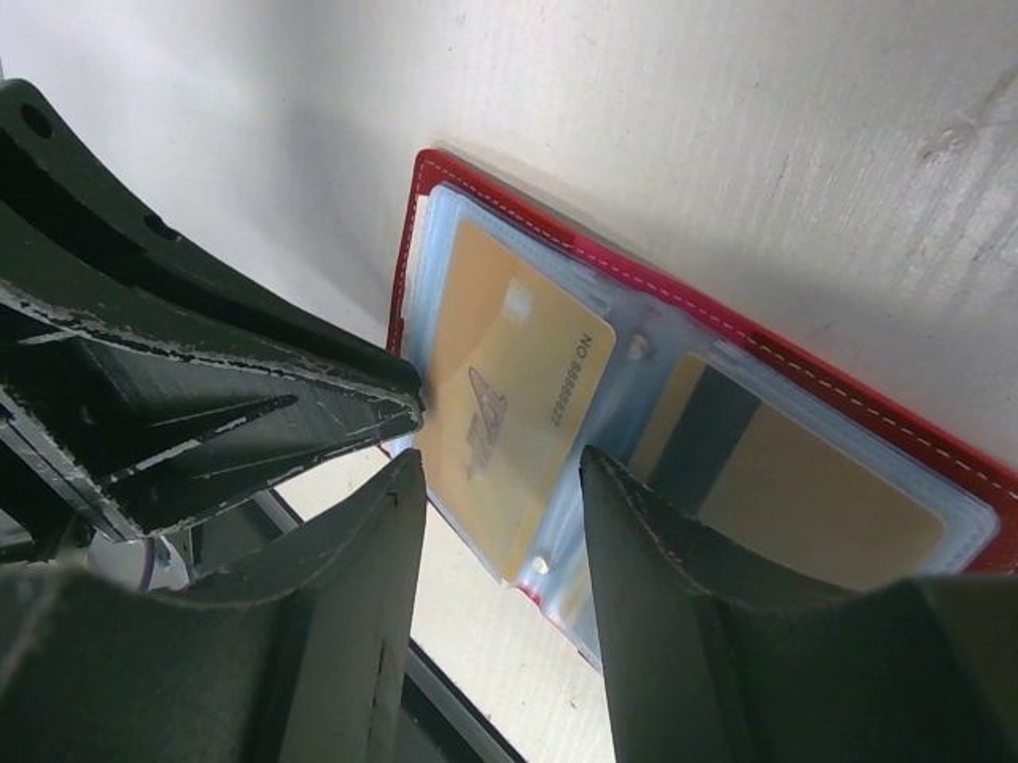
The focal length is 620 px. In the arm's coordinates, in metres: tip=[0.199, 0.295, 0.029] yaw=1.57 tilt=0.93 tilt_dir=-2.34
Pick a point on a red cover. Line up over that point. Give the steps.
Red cover: at (928, 444)
Going straight down, the gripper lands at: (527, 453)
Gap right in the image ≈ 0.081 m
Gap up in the image ≈ 0.020 m
Image right, in the arm's axes = (cos(yaw), sin(yaw)) = (cos(1.57), sin(1.57)) = (0.001, 1.000)
Image up, in the arm's axes = (-sin(yaw), cos(yaw)) = (-1.000, 0.001)
Move = gap right × image right + gap up × image up = 0.081 × (0.001, 1.000) + 0.020 × (-1.000, 0.001) = (-0.020, 0.081) m
New position = tip + move = (0.199, 0.295) + (-0.020, 0.081) = (0.179, 0.376) m
Length of the move = √((-0.020)² + 0.081²) = 0.083 m
Lined up before moving (within 0.02 m)? 0.083 ≥ 0.02, so no
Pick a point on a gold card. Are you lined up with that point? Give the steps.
Gold card: at (520, 353)
Going straight down, the gripper lands at: (527, 453)
Gap right in the image ≈ -0.001 m
Gap up in the image ≈ 0.025 m
Image right, in the arm's axes = (cos(yaw), sin(yaw)) = (cos(1.57), sin(1.57)) = (0.001, 1.000)
Image up, in the arm's axes = (-sin(yaw), cos(yaw)) = (-1.000, 0.001)
Move = gap right × image right + gap up × image up = -0.001 × (0.001, 1.000) + 0.025 × (-1.000, 0.001) = (-0.025, -0.001) m
New position = tip + move = (0.199, 0.295) + (-0.025, -0.001) = (0.174, 0.294) m
Length of the move = √((-0.025)² + (-0.001)²) = 0.025 m
Lined up (within 0.02 m)? 0.025 ≥ 0.02, so no
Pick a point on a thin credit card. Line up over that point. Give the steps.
Thin credit card: at (719, 452)
Going straight down, the gripper lands at: (527, 453)
Gap right in the image ≈ 0.047 m
Gap up in the image ≈ 0.011 m
Image right, in the arm's axes = (cos(yaw), sin(yaw)) = (cos(1.57), sin(1.57)) = (0.001, 1.000)
Image up, in the arm's axes = (-sin(yaw), cos(yaw)) = (-1.000, 0.001)
Move = gap right × image right + gap up × image up = 0.047 × (0.001, 1.000) + 0.011 × (-1.000, 0.001) = (-0.011, 0.047) m
New position = tip + move = (0.199, 0.295) + (-0.011, 0.047) = (0.188, 0.342) m
Length of the move = √((-0.011)² + 0.047²) = 0.048 m
Lined up before moving (within 0.02 m)? 0.048 ≥ 0.02, so no
